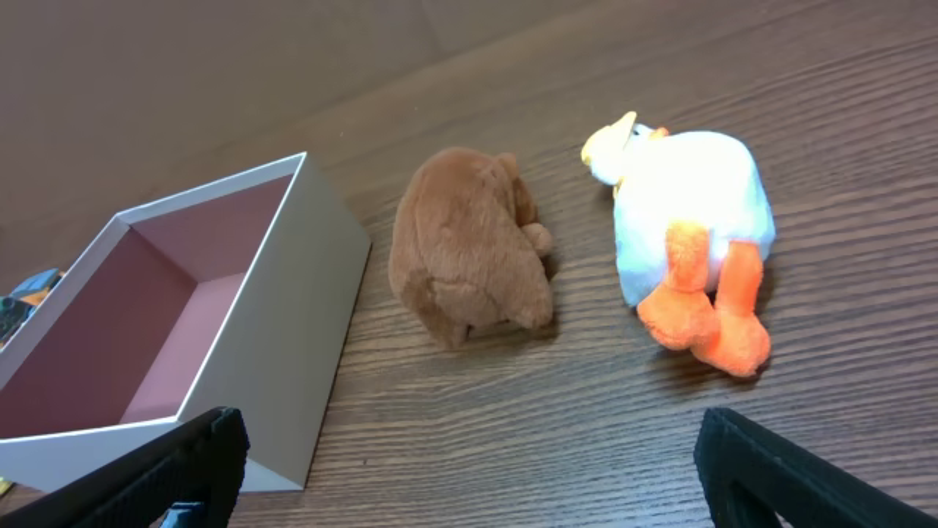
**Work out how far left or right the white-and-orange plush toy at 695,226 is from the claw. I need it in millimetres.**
Just about 98 mm to the right.

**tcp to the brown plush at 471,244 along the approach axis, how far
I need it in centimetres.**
The brown plush at 471,244: 14 cm.

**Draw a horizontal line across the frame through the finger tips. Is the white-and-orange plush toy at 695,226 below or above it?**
In the frame, the white-and-orange plush toy at 695,226 is above the finger tips.

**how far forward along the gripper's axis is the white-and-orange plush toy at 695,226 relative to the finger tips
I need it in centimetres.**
12 cm forward.

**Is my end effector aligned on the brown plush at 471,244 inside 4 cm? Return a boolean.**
True

